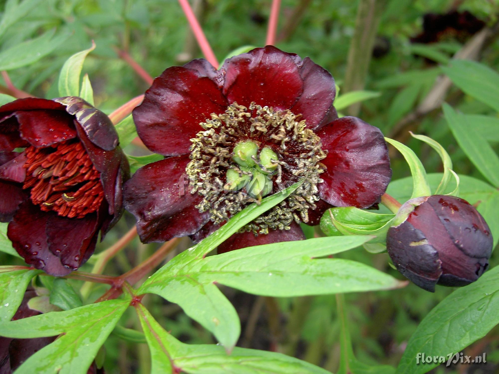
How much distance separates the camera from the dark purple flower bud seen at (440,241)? Close to 16.5 cm.
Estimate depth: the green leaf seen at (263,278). It's roughly 15.6 cm from the lens.
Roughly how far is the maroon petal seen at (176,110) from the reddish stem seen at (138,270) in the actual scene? Roughly 5.1 cm in a straight line.
